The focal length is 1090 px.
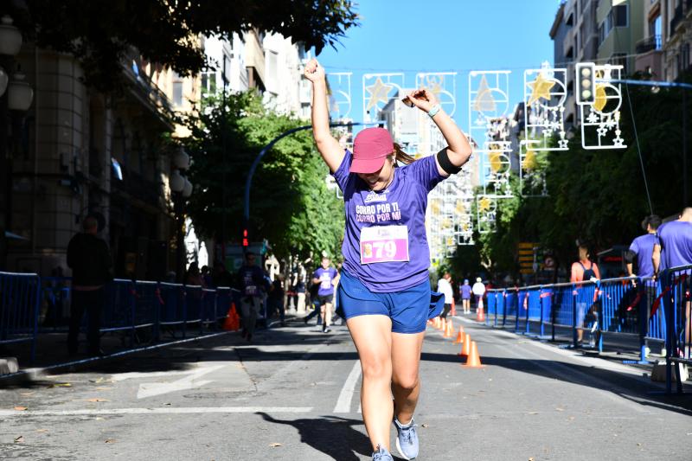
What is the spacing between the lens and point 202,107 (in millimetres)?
44594

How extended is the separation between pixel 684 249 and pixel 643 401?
11.7 ft

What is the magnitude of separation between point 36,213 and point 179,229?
592 cm

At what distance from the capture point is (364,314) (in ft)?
18.7

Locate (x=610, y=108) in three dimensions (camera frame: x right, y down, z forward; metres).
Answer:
(9.69, -4.47, 39.88)

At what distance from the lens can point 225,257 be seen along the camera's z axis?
3684 cm

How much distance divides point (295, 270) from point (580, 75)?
54.1 meters

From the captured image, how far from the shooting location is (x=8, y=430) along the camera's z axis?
767 centimetres

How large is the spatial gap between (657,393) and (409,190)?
17.1 feet

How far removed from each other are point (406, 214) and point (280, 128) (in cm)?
3822

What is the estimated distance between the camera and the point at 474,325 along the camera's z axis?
1453 inches

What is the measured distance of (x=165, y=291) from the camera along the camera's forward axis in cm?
1947

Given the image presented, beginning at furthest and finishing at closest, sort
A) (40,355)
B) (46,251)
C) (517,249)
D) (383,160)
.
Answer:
(517,249)
(46,251)
(40,355)
(383,160)

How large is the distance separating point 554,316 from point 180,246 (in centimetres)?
1026

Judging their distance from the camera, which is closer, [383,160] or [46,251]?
[383,160]

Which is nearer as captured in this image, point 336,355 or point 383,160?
point 383,160

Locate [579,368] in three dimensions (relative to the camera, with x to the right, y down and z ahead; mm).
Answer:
(2946, 1738, 13734)

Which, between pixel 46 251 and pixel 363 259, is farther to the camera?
pixel 46 251

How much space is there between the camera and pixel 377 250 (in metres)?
5.77

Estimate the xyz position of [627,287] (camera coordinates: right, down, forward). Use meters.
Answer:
(3.79, 0.77, 14.63)

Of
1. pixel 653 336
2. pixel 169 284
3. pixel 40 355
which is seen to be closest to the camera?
pixel 653 336

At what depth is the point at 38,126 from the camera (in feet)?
96.7

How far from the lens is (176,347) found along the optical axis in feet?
61.6
